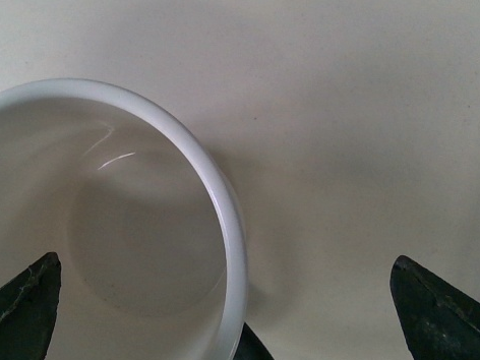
Question: quick one: wrist camera frame, up or down for the fingers to point at the mug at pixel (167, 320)
Answer: down

Question: In the left-right direction, how far is the mug from the fingers? Use cm. Count right as positive.
Answer: -1.9

Question: How far must you still advance to be level with the mug? Use cm.
Answer: 4.4

